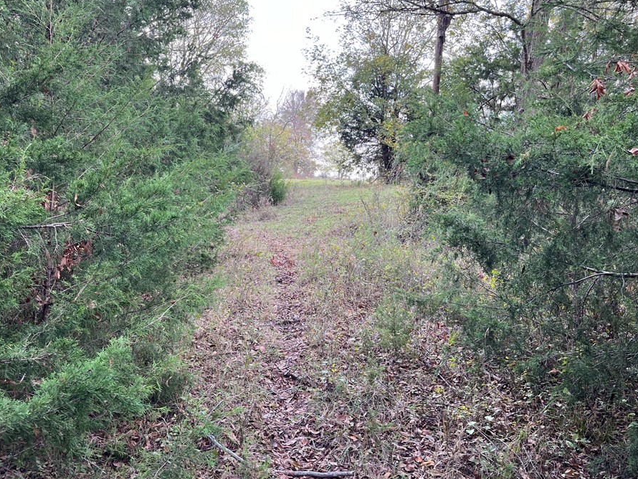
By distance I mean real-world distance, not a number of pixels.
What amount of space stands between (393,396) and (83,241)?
3.01 meters

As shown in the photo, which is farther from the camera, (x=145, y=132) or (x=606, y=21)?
(x=145, y=132)

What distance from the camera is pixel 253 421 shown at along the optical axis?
12.6 feet

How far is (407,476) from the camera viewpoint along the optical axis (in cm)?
321

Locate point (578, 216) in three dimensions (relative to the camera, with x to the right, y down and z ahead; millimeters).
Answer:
(1875, -172, 3104)

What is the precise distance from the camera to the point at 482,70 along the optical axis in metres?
9.82

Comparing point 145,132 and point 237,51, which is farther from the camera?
point 237,51

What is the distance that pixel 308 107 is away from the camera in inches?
854

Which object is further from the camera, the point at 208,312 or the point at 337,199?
the point at 337,199

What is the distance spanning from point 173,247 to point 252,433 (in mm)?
1768

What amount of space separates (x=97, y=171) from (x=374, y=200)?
25.8 ft

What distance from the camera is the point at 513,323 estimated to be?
3554 mm

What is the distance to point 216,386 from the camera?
4185 millimetres

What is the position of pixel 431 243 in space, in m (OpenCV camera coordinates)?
(1.99, 0.06, 7.48)

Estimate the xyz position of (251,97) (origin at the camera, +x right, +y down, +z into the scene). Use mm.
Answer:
(-1874, -3949, 11441)

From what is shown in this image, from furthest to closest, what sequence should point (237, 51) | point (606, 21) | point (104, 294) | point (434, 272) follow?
point (237, 51), point (434, 272), point (606, 21), point (104, 294)

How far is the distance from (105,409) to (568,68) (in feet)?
13.1

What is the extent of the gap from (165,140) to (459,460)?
14.5 ft

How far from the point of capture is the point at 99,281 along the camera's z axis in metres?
2.71

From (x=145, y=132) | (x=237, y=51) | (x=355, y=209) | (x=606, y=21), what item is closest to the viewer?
(x=606, y=21)

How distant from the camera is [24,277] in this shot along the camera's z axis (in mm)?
2289

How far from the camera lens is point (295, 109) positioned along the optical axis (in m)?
24.4

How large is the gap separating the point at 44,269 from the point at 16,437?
3.82 ft
